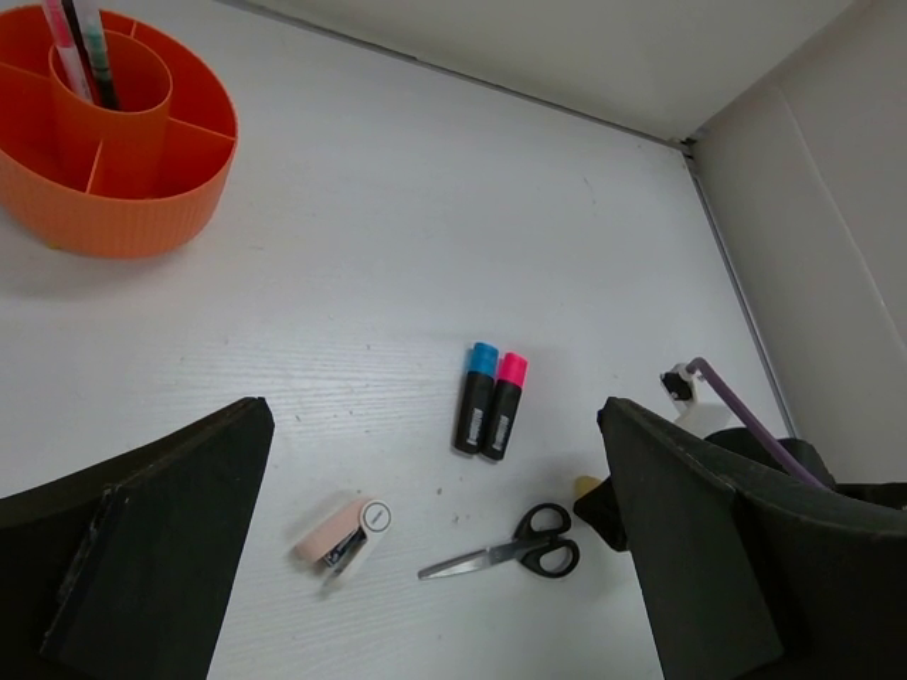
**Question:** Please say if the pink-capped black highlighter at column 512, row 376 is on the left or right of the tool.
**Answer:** Right for the pink-capped black highlighter at column 512, row 376.

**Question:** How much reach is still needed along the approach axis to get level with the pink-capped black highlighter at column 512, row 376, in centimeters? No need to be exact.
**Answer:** That'd be 23 centimeters.

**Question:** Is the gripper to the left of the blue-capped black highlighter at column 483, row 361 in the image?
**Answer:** yes

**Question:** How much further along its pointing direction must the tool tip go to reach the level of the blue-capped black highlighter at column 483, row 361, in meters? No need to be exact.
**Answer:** Approximately 0.23 meters.

